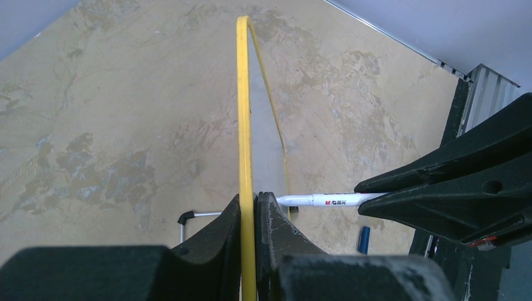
Q: Check whether the end effector's approach axis comes within 40 millimeters of the white marker at [335, 200].
A: Nope
Q: The white marker at [335, 200] — depth, in millimeters? Tell me briefly.
A: About 190 millimeters.
